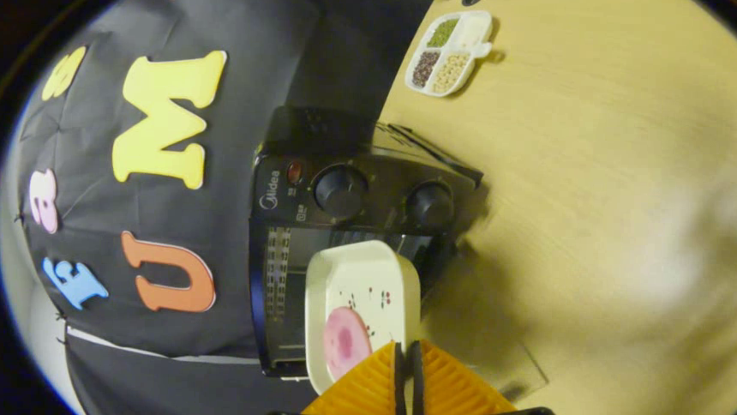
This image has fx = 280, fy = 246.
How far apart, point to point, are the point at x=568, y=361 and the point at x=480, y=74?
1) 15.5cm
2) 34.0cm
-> 2)
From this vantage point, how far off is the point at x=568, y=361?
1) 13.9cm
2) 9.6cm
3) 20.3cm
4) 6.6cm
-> 1)
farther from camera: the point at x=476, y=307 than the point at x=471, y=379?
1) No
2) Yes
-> 2)
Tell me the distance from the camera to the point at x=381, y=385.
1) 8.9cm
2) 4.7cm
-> 1)
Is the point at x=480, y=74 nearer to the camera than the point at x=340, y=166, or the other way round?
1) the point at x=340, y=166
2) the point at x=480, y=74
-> 1)
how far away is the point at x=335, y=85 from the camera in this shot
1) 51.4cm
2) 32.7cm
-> 1)
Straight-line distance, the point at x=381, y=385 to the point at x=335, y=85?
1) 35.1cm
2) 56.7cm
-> 2)
